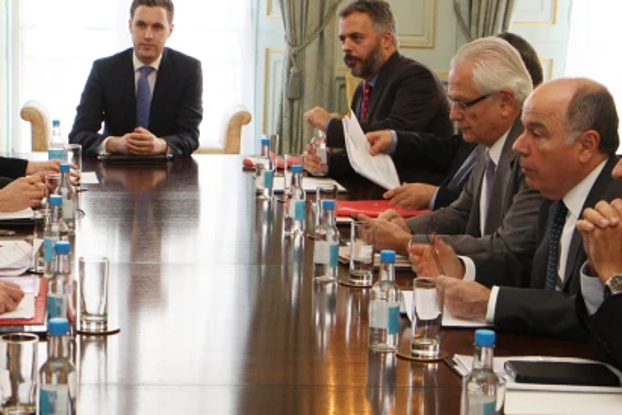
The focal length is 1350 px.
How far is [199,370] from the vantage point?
8.56 ft

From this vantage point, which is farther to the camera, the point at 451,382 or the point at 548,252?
the point at 548,252

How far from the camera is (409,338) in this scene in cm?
284

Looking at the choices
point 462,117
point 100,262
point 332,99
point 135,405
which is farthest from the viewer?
point 332,99

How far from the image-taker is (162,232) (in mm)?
4416

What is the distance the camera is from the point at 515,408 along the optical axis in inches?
94.6

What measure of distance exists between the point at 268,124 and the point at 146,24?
186 centimetres

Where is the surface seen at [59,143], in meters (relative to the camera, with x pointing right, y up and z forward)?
(-1.28, 0.33, 6.80)

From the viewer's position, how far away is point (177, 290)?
3407 millimetres

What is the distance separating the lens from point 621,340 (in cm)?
267

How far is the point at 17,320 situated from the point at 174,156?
13.6 ft

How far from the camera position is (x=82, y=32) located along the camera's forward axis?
347 inches

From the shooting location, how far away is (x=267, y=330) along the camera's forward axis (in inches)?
117

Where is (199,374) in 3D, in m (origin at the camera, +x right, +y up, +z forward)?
(-0.21, -0.32, 2.57)

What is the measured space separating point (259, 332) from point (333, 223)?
0.77 m

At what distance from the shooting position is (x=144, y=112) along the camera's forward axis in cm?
738

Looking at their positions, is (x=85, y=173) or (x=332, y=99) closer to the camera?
(x=85, y=173)

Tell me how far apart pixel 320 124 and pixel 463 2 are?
2.85 metres

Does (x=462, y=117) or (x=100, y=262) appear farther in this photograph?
(x=462, y=117)

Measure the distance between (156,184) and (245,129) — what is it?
11.0 ft

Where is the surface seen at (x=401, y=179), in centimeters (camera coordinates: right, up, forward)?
(41, 13, 618)

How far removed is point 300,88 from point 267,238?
4.48 metres

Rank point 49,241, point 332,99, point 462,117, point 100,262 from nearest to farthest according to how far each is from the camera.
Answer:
1. point 100,262
2. point 49,241
3. point 462,117
4. point 332,99
